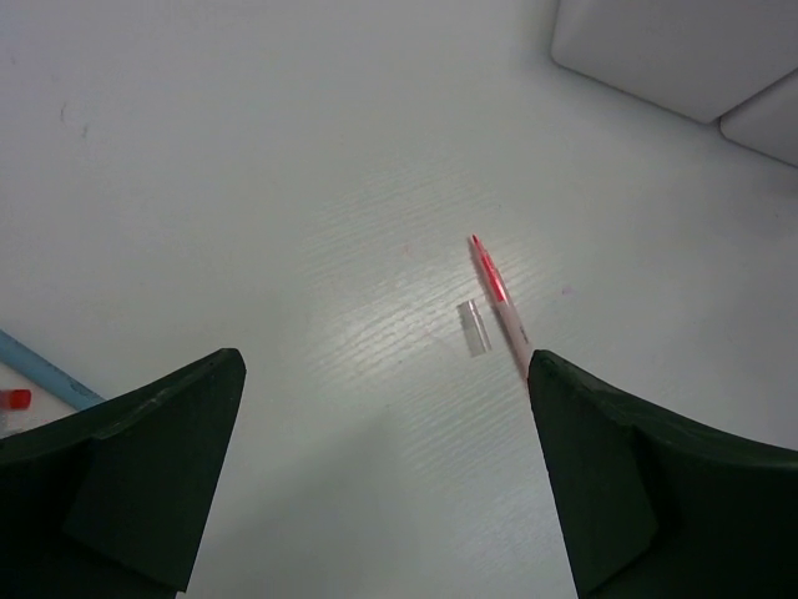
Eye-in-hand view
> Counting objects from the left edge of the photo, would the pale blue marker at <15, 355> be counted before the pen at <508, 315>?
yes
> If a laser pointer held at the pen at <508, 315> put its dot on the pale blue marker at <15, 355>, in which direction across the image was it shining, right or left?
left
